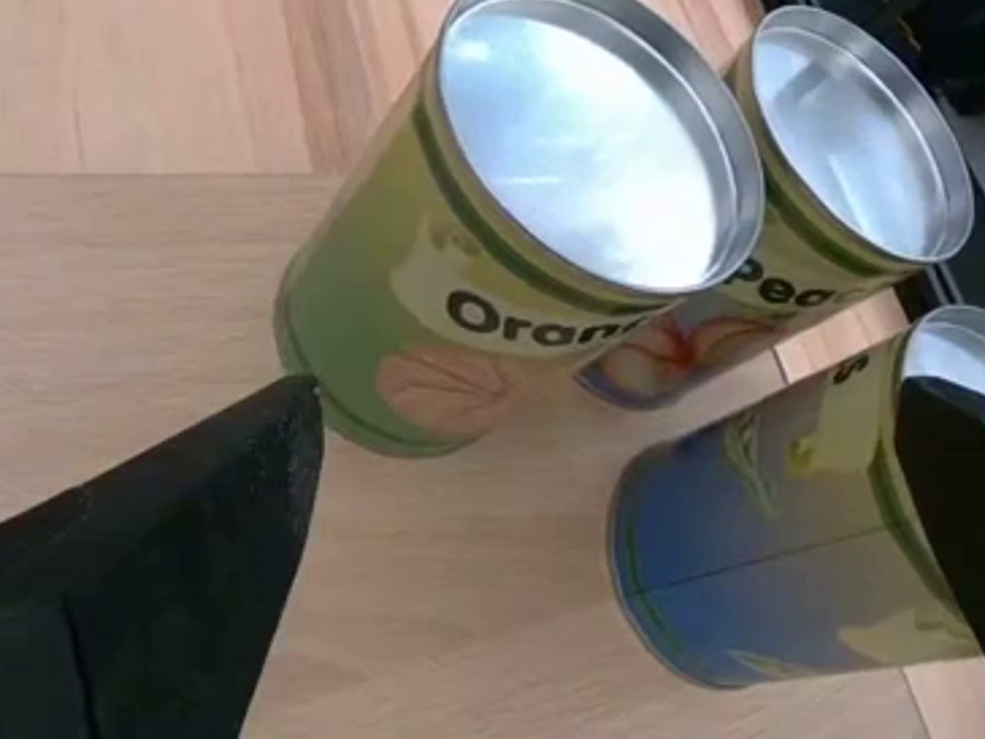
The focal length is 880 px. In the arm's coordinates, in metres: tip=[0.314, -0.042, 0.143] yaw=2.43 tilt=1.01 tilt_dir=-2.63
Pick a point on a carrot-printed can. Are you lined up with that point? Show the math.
Carrot-printed can: at (777, 577)
Where the gripper would land if it went straight down: (352, 578)
Offset right in the picture ≈ 0.075 m
Offset up in the picture ≈ -0.001 m
Picture right, in the arm's axes = (cos(yaw), sin(yaw)) = (cos(2.43), sin(2.43)) = (-0.757, 0.653)
Picture up, in the arm's axes = (-sin(yaw), cos(yaw)) = (-0.653, -0.757)
Move = offset right · picture right + offset up · picture up = 0.075 · (-0.757, 0.653) + (-0.001) · (-0.653, -0.757) = (-0.056, 0.050) m
New position = tip + move = (0.314, -0.042) + (-0.056, 0.050) = (0.258, 0.008) m
Distance to move = √((-0.056)² + 0.050²) = 0.075 m
Lined up (within 0.02 m)? 0.075 ≥ 0.02, so no
